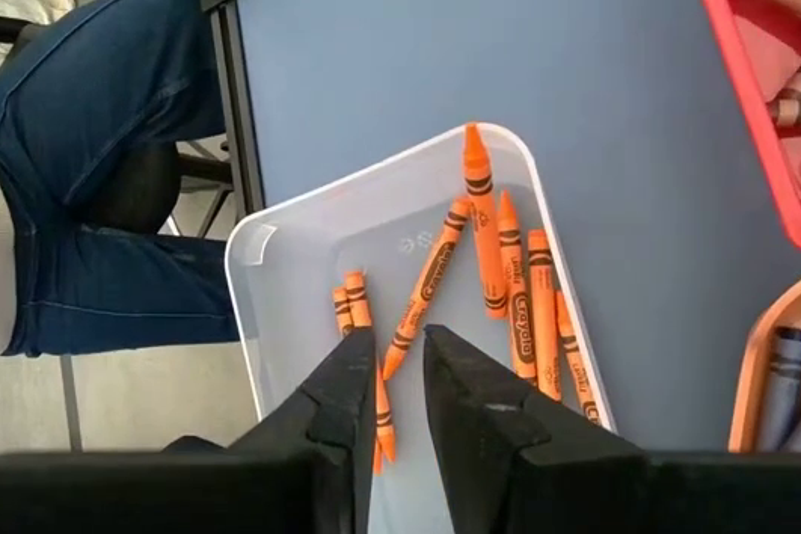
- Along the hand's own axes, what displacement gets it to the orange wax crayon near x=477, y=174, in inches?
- 1.1 inches to the right / 1.1 inches up / 2.4 inches forward
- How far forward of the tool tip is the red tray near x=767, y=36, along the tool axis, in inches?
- 3.4 inches
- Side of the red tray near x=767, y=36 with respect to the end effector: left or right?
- right
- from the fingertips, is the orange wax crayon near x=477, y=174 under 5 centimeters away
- no
